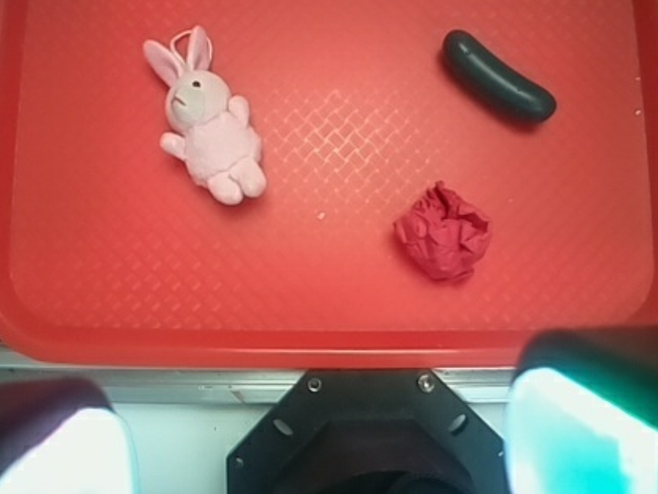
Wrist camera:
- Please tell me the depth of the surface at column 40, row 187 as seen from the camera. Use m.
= 0.298
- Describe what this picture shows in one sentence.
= A pink plush bunny, a dark curved sausage-shaped object and a crumpled ball of red paper lie on a red tray, with parts of a gripper visible at the bottom.
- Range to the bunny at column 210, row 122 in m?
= 0.271
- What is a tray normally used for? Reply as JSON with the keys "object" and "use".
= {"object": "tray", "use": "holding and carrying items"}
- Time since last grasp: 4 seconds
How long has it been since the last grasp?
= It has been 4 seconds since the last grasp.
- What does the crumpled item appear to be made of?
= Crumpled red paper
